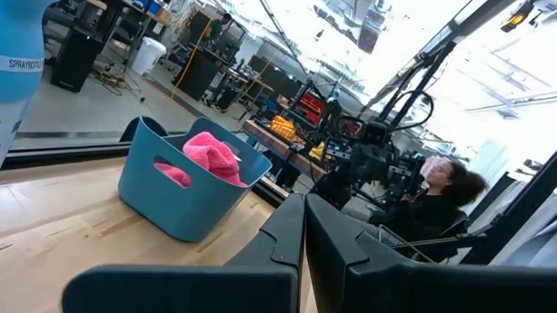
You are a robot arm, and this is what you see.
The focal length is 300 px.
Operator: ok so pixel column 175, row 40 and pixel column 93, row 73, which one is further away from the camera in this shot
Robot: The more distant is pixel column 175, row 40.
Operator: Tell me the distance between pixel column 147, row 63 and pixel column 93, row 73.
Robot: Around 1.38 m.
Operator: Estimate how far from the lens pixel column 147, row 63 is.
Robot: It's 5.09 m away.
Operator: 1.6 m: is pixel column 270, row 132 farther than that from the camera? Write 1 for yes and 0 for no.
Robot: 1
Operator: How far is pixel column 363, row 77 from where the picture was taken?
Robot: Around 5.30 m.
Operator: If you measured from the camera, would pixel column 323, row 196 or pixel column 29, row 56 be closer?
Robot: Pixel column 29, row 56 sits closer.
Operator: Distance of pixel column 29, row 56 relative to pixel column 323, row 196?
Robot: They're about 0.63 m apart.
Operator: I'm wondering how far pixel column 363, row 77 is from pixel column 175, row 40.
Robot: About 3.47 m, straight-line.
